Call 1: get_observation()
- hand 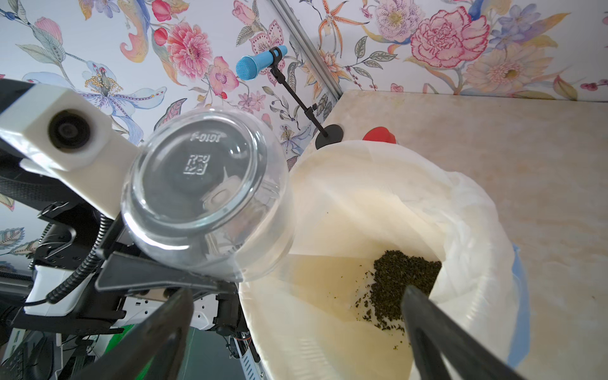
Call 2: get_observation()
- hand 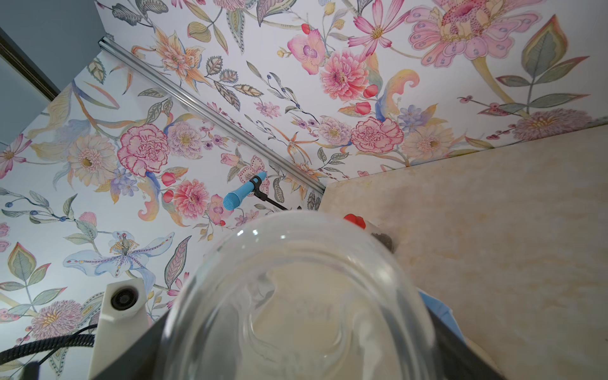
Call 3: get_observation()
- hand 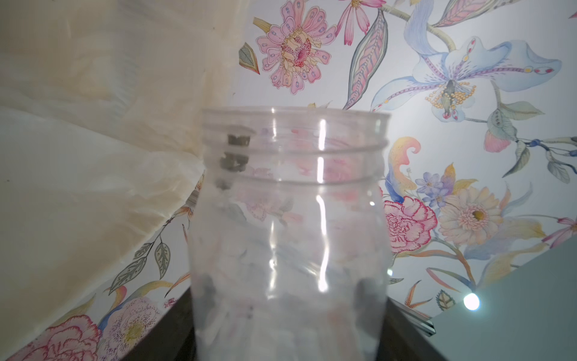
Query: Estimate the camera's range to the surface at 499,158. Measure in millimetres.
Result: 389mm
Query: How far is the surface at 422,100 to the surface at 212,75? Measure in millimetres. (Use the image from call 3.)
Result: 394mm
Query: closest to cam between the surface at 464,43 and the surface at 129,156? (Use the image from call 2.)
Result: the surface at 464,43
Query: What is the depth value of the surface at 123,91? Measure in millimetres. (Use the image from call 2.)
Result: 723mm
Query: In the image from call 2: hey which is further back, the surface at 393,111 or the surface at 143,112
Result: the surface at 143,112
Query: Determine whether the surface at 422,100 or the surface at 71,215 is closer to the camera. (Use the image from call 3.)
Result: the surface at 71,215
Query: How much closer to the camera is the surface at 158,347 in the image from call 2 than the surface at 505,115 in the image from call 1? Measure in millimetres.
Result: 392mm
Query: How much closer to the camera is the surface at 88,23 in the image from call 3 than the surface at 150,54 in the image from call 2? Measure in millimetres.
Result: 523mm
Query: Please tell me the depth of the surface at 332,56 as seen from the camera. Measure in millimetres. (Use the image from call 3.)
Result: 392mm
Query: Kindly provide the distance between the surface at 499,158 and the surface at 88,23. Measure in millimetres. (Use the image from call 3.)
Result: 627mm
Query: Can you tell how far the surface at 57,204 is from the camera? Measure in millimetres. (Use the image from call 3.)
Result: 131mm
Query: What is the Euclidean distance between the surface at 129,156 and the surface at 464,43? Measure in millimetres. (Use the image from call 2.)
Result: 908mm
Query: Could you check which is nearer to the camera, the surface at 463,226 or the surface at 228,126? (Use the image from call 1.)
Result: the surface at 228,126
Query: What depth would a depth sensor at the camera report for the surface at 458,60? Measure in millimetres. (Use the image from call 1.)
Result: 475mm
